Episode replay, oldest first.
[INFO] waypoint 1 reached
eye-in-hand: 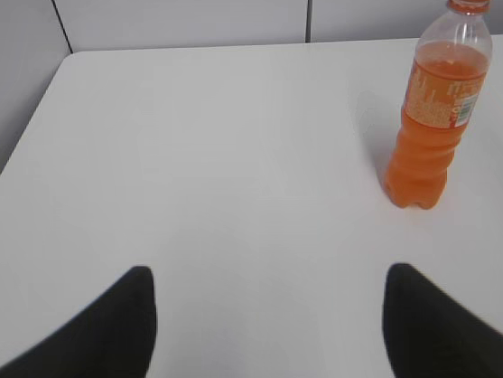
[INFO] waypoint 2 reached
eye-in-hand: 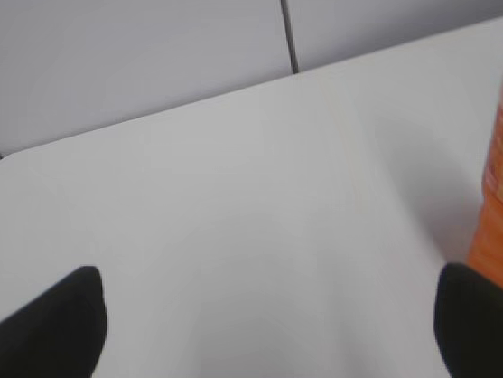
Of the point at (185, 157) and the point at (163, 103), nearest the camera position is the point at (185, 157).
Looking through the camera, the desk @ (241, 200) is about 16.1 in away.
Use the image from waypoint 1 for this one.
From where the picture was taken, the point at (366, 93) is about 24.1 in away.
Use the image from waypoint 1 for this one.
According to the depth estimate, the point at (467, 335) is 3.4 in from the camera.
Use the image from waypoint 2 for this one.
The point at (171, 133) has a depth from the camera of 19.9 in.
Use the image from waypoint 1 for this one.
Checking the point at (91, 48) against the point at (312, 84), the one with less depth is the point at (312, 84).
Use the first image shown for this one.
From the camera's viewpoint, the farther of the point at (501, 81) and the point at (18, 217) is the point at (501, 81).
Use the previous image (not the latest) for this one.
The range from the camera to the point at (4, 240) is 18.1 in.
